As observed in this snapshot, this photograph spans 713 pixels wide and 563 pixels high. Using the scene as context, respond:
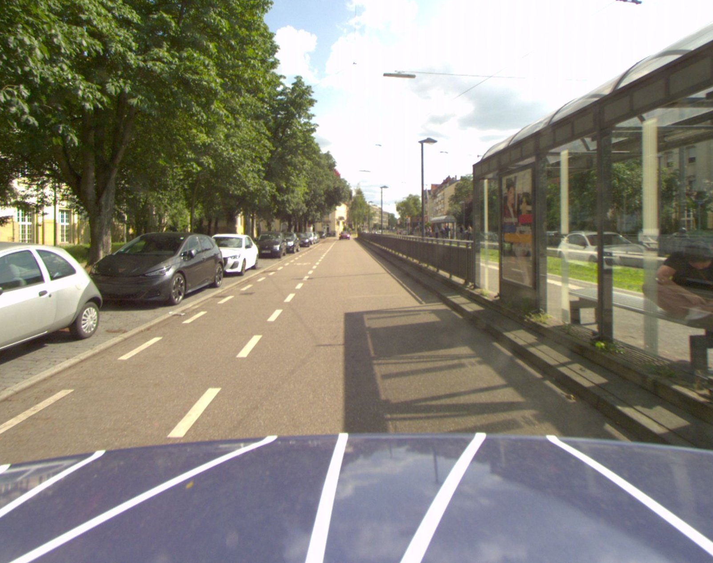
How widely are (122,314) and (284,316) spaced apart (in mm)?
3322

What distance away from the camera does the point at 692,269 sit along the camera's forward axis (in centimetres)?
342

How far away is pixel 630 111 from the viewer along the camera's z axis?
3613 millimetres

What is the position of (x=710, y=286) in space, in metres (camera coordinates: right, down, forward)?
(2.85, 0.02, 3.41)

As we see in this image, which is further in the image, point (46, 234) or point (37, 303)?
point (46, 234)

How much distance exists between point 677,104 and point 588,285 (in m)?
9.32

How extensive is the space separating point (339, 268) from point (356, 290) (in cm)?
582

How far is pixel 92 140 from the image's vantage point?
11747 millimetres

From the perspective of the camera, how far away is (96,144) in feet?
39.5

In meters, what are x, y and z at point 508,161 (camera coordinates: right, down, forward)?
(2.42, -1.95, 6.42)

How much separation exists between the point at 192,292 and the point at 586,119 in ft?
27.6

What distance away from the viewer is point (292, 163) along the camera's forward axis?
26.8m

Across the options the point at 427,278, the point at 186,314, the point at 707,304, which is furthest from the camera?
the point at 427,278

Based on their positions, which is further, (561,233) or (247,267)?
(247,267)

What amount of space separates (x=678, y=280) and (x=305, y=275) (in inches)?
492

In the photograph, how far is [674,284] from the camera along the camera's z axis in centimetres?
366

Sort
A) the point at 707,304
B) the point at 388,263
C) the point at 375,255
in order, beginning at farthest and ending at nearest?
the point at 375,255 > the point at 388,263 > the point at 707,304

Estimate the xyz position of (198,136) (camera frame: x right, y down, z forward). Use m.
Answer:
(-5.75, -5.24, 13.91)

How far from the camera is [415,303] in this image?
9.00 m

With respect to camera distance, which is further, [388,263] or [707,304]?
[388,263]

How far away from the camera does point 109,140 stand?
14992 millimetres

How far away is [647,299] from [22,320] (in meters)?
6.49

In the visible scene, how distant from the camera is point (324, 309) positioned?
8.72 metres
